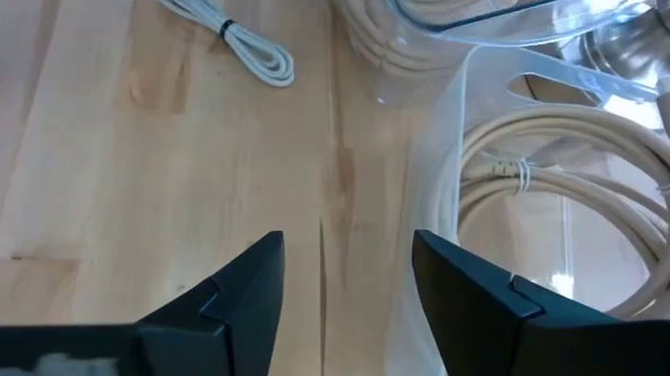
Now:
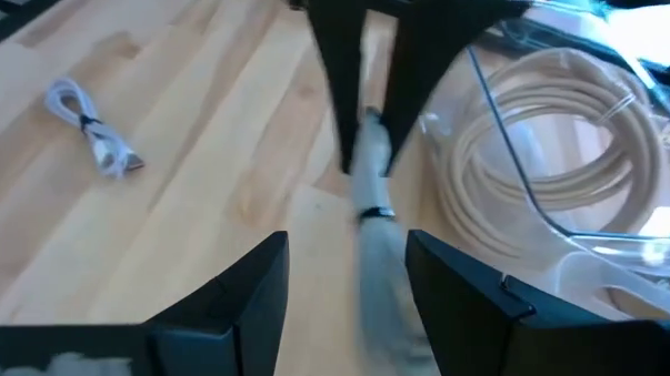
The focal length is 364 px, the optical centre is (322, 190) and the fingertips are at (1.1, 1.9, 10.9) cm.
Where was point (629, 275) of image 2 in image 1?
[536, 56]
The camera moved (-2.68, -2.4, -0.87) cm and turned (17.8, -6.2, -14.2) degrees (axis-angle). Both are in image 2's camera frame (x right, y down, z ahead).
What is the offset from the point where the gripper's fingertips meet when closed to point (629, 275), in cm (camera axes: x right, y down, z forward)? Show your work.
In image 1: (536, 56)
Lens distortion: small
Without the rotation = (536, 56) rotated by (-17.8, 6.2, 14.2) degrees = (596, 230)
Disparity in y = 230 − 275 = -45 px
Pixels from centre = 230 − 190 = 40 px
Depth = (focal length × move down − pixels from centre × move ahead) ÷ disparity = (364 × (-2.4) − 40 × (-0.87)) ÷ (-45) = (-873.6 − (-34.8)) ÷ (-45) = -838.8 ÷ (-45) = 18.6 cm
Right of the camera ≈ 15.9 cm
Down from the camera ≈ 4.4 cm
From the fingertips = (right, down, depth) − fingertips = (15.9, 4.4, 18.6) − (1.1, 1.9, 10.9) = (14.8, 2.5, 7.7) cm
Between the fingers? no
